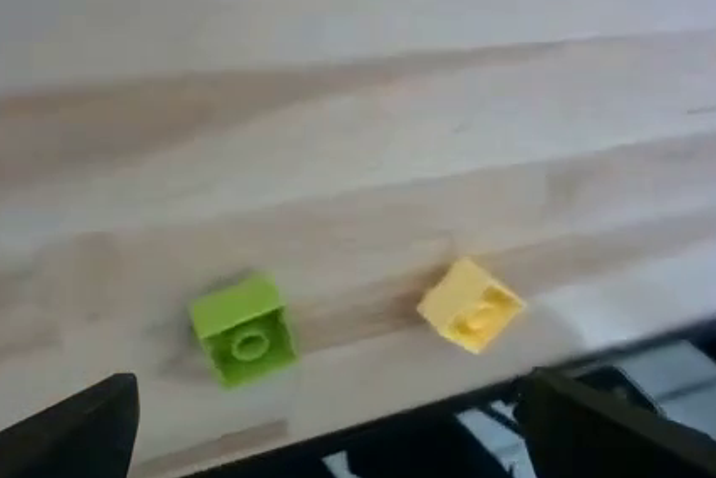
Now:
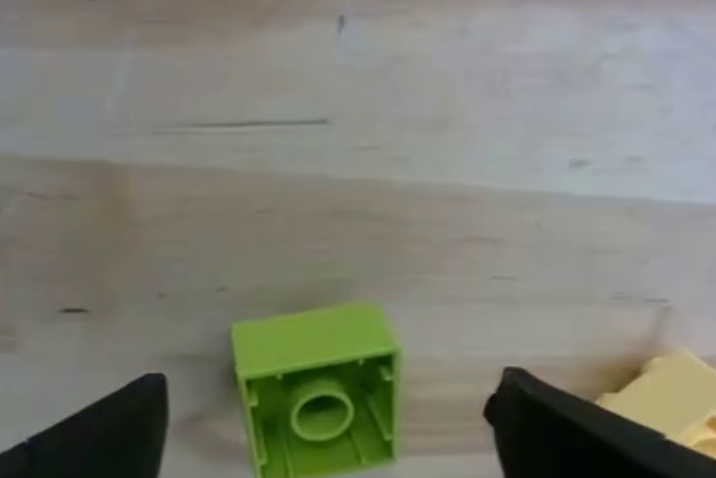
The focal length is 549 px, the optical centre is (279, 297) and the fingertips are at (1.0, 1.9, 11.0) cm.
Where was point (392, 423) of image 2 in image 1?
[290, 343]
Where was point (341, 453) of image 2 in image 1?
[268, 364]
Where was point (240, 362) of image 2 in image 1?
[198, 328]
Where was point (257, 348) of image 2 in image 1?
[206, 318]
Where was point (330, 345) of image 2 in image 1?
[245, 309]
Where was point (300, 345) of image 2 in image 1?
[230, 311]
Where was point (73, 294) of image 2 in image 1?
[89, 307]
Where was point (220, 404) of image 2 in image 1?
[189, 348]
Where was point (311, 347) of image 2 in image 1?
[236, 312]
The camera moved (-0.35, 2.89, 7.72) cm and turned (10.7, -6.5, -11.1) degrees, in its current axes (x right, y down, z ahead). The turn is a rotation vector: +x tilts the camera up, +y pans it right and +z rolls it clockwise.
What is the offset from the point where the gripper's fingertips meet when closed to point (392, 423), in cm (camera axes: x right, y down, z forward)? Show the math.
Same point in image 1: (290, 343)
Lens distortion: small
With the camera's turn undone = (290, 343) rotated by (-10.7, 6.5, 11.1) degrees = (334, 457)
Disparity in x = 334 − 392 = -58 px
Pixels from centre = 334 − 279 = 55 px
Depth = (focal length × move right − pixels from centre × move ahead) / disparity = (549 × (-0.35) − 55 × 7.72) / (-58) = (-192.15 − 424.6) / (-58) = -616.75 / (-58) = 10.6 cm
Right of the camera = (x − centre x) × depth / focal length = (392 − 279) × 10.6 / 549 = 2.2 cm
Down from the camera = (y − centre y) × depth / focal length = (423 − 297) × 10.6 / 549 = 2.4 cm
From the fingertips = (right, down, depth) − fingertips = (2.2, 2.4, 10.6) − (1.0, 1.9, 11.0) = (1.2, 0.5, -0.4) cm
Between the fingers? yes
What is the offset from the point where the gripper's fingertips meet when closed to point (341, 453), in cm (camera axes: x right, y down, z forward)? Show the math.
Same point in image 1: (268, 364)
Lens distortion: small
With the camera's turn undone = (268, 364) rotated by (-10.7, 6.5, 11.1) degrees = (308, 474)
Disparity in x = 308 − 341 = -33 px
Pixels from centre = 308 − 279 = 29 px
Depth = (focal length × move right − pixels from centre × move ahead) / disparity = (549 × (-0.35) − 29 × 7.72) / (-33) = (-192.15 − 223.88) / (-33) = -416.03 / (-33) = 12.6 cm
Right of the camera = (x − centre x) × depth / focal length = (341 − 279) × 12.6 / 549 = 1.4 cm
Down from the camera = (y − centre y) × depth / focal length = (453 − 297) × 12.6 / 549 = 3.6 cm
From the fingertips = (right, down, depth) − fingertips = (1.4, 3.6, 12.6) − (1.0, 1.9, 11.0) = (0.4, 1.7, 1.6) cm
Between the fingers? no
